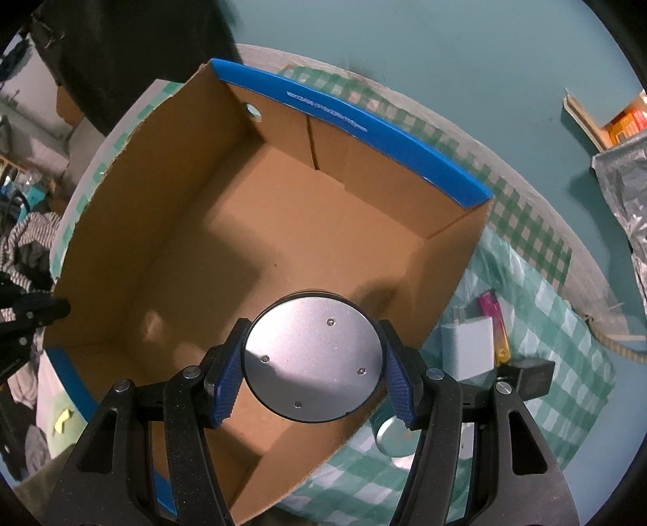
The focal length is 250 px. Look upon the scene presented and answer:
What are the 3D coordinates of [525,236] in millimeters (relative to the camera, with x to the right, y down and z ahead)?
(599, -72, 514)

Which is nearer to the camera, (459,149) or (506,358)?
(506,358)

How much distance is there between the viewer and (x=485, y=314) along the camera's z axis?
0.19m

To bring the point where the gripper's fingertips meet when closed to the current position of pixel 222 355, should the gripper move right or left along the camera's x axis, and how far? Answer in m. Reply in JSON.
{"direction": "left", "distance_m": 0.035}

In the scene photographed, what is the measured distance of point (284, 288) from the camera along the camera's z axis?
0.22m

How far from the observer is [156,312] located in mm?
221

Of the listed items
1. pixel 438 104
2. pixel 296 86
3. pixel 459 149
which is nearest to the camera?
pixel 296 86

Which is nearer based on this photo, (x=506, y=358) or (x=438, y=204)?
(x=438, y=204)

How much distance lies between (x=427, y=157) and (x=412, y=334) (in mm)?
93

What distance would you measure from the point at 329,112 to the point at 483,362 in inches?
9.02

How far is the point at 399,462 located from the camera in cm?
16.0

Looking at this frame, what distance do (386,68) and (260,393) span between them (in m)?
0.72

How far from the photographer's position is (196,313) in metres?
0.22

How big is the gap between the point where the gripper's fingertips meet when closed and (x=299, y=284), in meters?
0.09

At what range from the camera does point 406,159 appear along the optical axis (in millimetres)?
127

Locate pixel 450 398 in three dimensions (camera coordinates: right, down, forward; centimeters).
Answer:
(4.3, 4.2, 6.0)

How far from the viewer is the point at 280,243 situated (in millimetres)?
222

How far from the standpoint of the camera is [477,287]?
0.665 ft

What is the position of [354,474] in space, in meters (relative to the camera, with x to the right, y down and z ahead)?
(0.042, 0.217, 0.183)

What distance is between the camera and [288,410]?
91 mm

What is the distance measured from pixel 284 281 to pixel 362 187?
105mm

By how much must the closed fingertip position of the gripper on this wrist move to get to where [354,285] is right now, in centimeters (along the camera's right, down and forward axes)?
(3.5, -1.6, 8.3)

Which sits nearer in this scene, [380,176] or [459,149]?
[380,176]

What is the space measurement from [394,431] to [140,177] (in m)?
0.27

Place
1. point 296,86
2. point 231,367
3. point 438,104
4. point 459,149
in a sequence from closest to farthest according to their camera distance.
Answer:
point 231,367 → point 296,86 → point 438,104 → point 459,149

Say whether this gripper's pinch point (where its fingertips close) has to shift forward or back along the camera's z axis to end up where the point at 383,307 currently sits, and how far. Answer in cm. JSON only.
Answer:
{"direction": "forward", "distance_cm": 7.8}

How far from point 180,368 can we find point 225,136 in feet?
0.77
